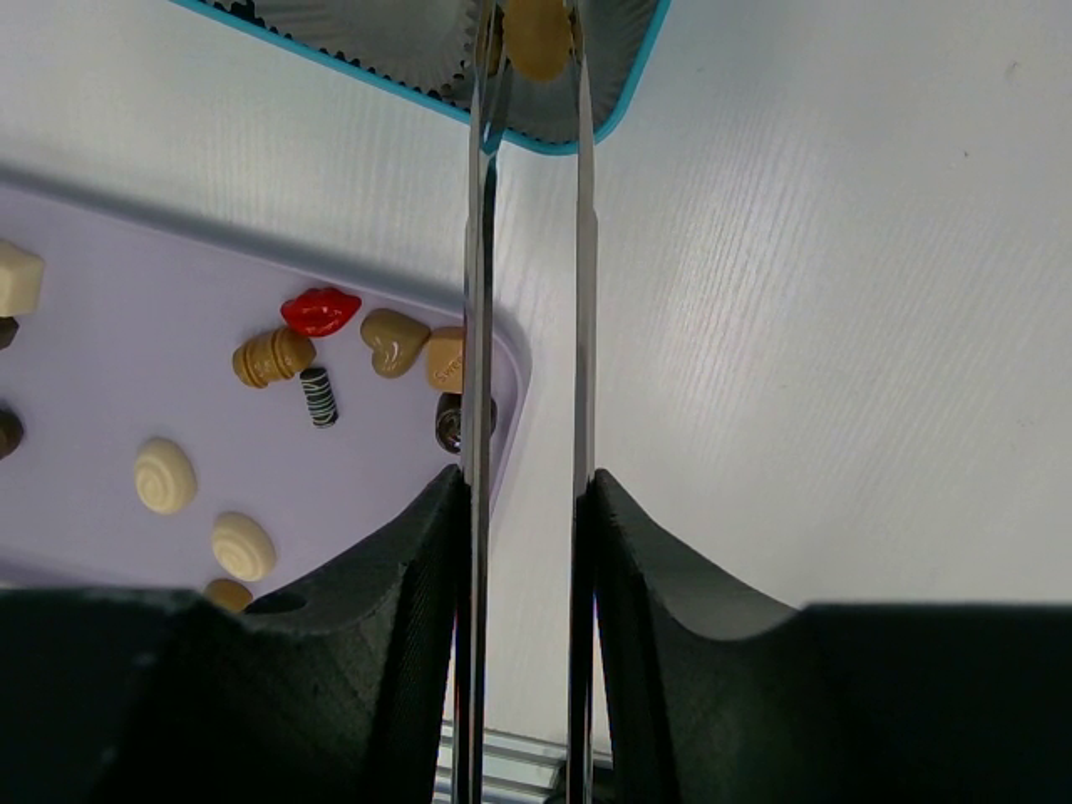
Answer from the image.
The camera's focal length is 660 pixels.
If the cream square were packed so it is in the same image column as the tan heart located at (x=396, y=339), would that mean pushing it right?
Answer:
yes
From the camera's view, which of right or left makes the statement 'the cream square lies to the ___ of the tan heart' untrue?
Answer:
right
